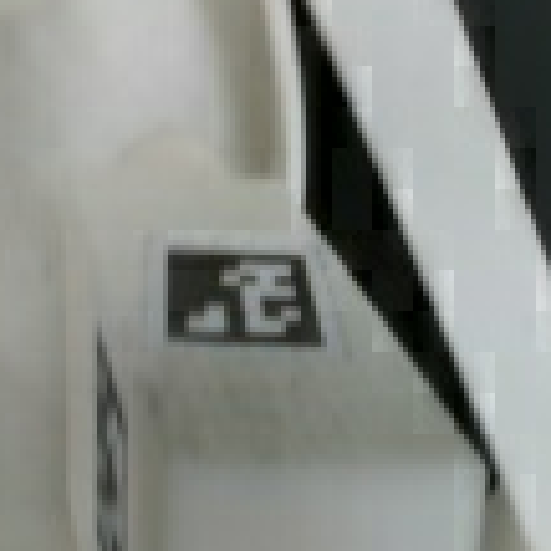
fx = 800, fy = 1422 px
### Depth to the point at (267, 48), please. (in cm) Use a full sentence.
From the viewpoint of this photo, the point at (267, 48) is 14.2 centimetres away.

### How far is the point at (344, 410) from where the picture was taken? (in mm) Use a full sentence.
Seen from the camera, the point at (344, 410) lies at a depth of 92 millimetres.

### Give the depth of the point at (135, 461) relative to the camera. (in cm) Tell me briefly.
The depth of the point at (135, 461) is 9.9 centimetres.

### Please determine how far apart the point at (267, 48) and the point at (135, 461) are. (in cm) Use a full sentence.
The vector from the point at (267, 48) to the point at (135, 461) has a length of 5.7 centimetres.

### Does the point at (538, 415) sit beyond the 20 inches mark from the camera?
no

